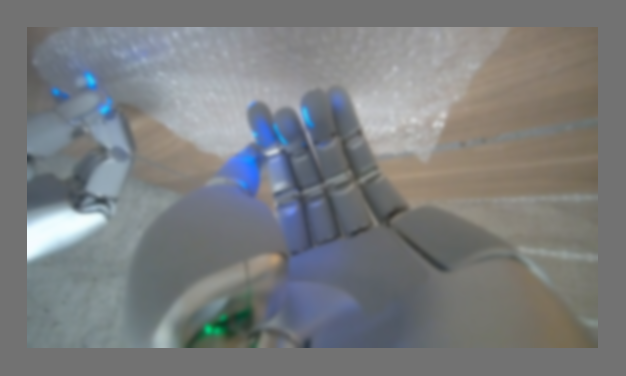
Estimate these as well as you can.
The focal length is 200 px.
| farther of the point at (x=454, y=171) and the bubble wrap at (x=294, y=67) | point at (x=454, y=171) |
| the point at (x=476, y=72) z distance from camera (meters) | 0.192 |
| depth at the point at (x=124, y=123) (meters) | 0.175 |
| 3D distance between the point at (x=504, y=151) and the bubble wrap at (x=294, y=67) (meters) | 0.331 |
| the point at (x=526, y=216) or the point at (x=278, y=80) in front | point at (x=278, y=80) |
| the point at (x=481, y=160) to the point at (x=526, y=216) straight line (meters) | 0.250 |
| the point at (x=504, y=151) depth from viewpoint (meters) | 0.300 |
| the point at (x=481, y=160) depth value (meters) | 0.330 |
